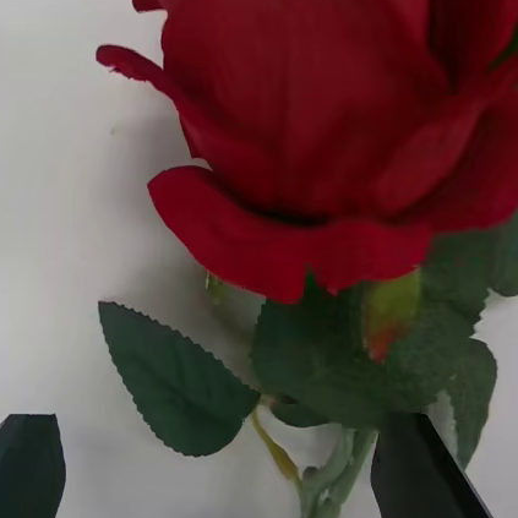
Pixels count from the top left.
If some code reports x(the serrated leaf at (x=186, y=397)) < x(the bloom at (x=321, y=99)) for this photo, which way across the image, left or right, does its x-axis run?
right

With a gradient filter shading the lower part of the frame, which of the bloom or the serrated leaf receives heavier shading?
the serrated leaf

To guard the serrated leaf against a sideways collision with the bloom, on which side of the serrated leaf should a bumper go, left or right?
right

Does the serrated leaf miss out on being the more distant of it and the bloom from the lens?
no

